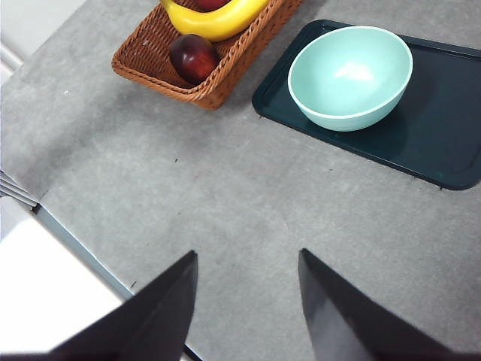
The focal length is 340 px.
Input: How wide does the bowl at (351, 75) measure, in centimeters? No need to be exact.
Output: 12 cm or so.
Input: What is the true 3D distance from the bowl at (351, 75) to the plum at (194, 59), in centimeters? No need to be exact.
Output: roughly 20 cm
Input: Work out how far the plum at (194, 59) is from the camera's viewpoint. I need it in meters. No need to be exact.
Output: Around 0.44 m.
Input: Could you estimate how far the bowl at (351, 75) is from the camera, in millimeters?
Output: Estimated at 395 mm.
